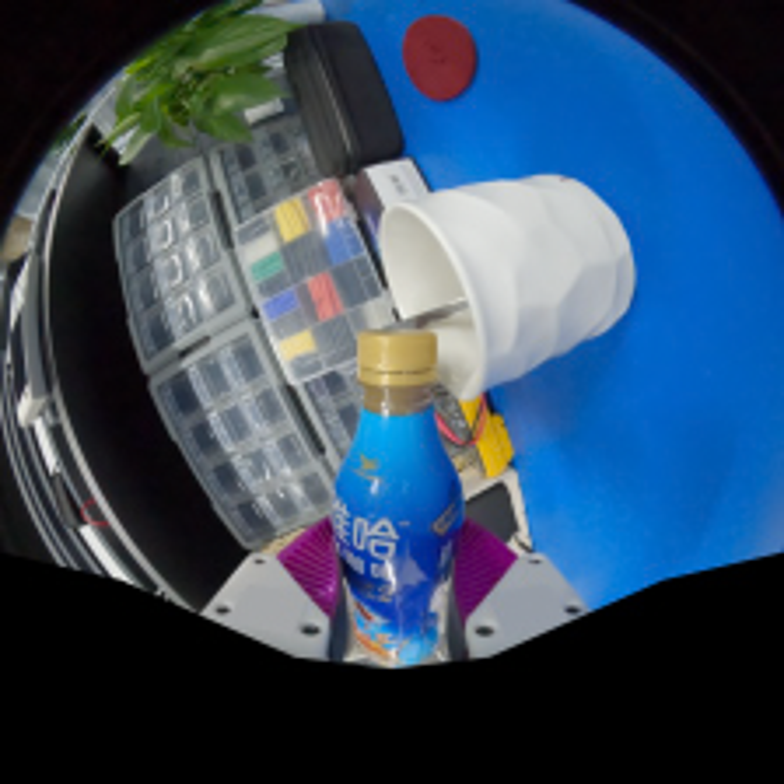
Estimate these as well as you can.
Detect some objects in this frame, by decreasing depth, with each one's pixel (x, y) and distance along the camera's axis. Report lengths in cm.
clear plastic organizer box: [334, 397], 36.8 cm
clear plastic organizer box: [229, 411], 33.9 cm
yellow connector: [495, 449], 30.7 cm
yellow connector: [299, 344], 30.7 cm
clear plastic organizer box: [278, 159], 30.1 cm
clear plastic organizer box: [183, 285], 30.0 cm
clear plastic organizer box: [309, 274], 28.6 cm
yellow connector: [292, 218], 27.0 cm
small white box: [386, 183], 21.4 cm
white cup: [544, 267], 8.1 cm

